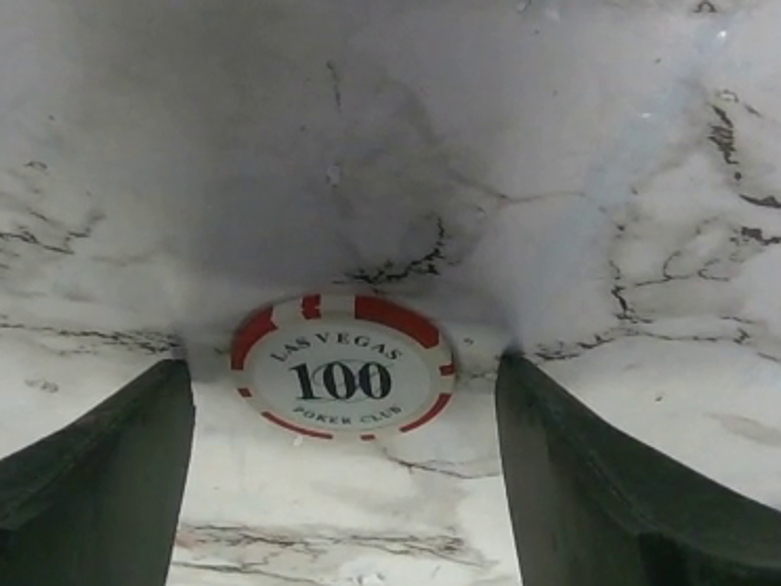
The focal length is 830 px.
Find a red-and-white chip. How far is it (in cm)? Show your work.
Pixel: (332, 366)
Edge pixels: (231, 367), (454, 367)
Span in pixels = 454 - 231 = 223 px
Actual span: about 4.1 cm
Depth = focal length * actual span / span in pixels = 830 * 4.1 / 223 = 15.3 cm
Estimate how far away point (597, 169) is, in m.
0.12
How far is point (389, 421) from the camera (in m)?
0.16
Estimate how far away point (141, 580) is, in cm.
11.3
